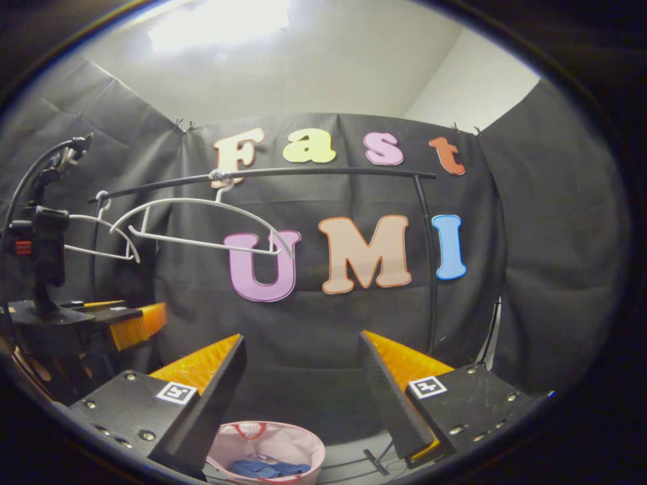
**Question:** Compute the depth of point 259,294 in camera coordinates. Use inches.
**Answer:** It's roughly 30.3 inches from the lens.

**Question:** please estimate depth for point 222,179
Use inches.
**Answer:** 16.1 inches or so.

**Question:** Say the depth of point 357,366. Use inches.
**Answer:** Its depth is about 27.8 inches.

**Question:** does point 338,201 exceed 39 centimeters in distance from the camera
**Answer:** Yes

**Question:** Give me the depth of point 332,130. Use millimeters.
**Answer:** Roughly 944 millimeters from the viewpoint.

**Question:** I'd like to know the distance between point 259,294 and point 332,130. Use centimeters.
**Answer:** Close to 93.0 centimeters.

